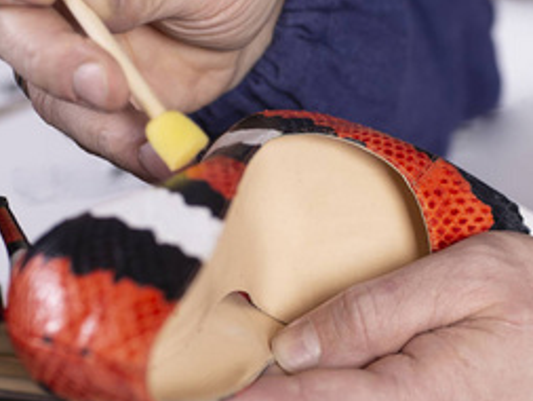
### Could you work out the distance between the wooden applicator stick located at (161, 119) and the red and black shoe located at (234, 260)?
Around 57 mm, point to point.

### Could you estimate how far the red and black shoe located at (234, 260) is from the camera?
It's 618 mm away.

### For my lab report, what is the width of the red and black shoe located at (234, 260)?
Just about 73 mm.

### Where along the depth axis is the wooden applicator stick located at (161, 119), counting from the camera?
The depth is 613 mm.

